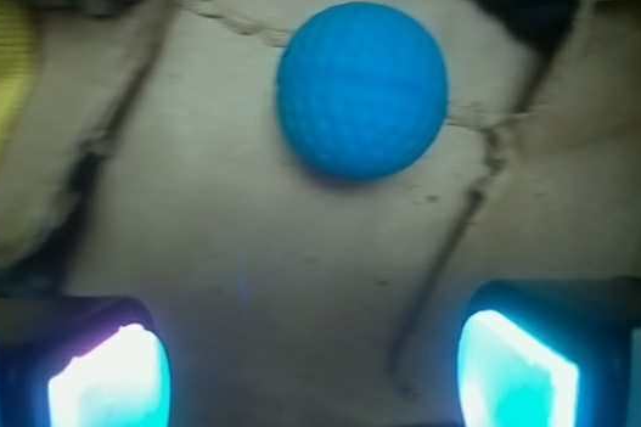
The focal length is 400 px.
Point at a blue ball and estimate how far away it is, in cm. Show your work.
Position in the image: (363, 89)
Edge pixels: (362, 3), (362, 179)
Size in the image = 179 − 3 = 176 px
Physical size ≈ 4.3 cm
Distance = focal length × physical size / size in the image = 400 × 4.3 / 176 = 9.8 cm
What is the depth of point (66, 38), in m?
0.111
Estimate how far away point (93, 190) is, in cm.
11.4
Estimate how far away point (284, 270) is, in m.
0.114
